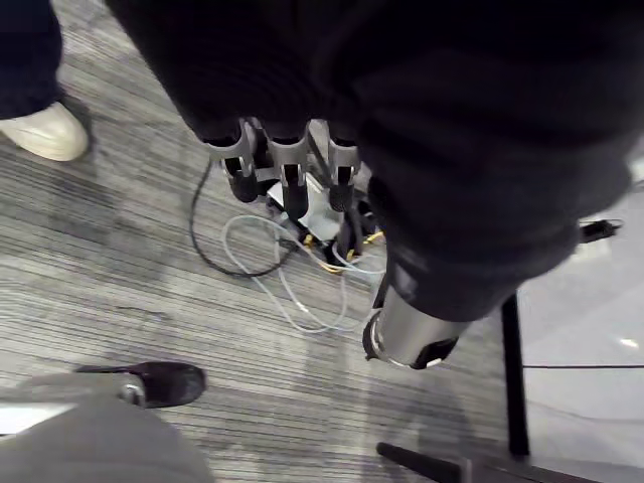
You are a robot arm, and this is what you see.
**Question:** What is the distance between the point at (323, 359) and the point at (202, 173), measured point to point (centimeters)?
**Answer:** 45.6

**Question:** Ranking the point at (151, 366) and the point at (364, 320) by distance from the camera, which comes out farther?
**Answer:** point at (364, 320)

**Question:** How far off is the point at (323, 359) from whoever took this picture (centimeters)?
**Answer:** 62.0

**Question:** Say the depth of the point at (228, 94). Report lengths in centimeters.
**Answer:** 6.3

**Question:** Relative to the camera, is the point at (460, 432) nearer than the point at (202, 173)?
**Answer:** No

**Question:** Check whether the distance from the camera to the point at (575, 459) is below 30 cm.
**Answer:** No

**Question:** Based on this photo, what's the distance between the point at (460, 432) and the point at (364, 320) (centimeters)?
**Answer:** 35.7

